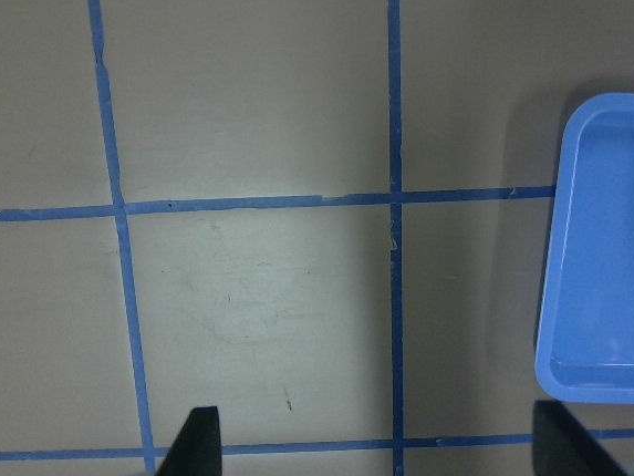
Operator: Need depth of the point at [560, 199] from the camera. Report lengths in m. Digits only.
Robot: 0.409
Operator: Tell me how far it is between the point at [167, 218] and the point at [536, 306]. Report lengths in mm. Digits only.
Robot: 339
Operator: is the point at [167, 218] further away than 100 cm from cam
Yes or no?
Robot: No
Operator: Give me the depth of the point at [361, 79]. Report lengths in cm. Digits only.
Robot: 42.2
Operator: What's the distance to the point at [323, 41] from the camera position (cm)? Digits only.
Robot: 41.6
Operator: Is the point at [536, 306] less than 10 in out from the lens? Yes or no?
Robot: No
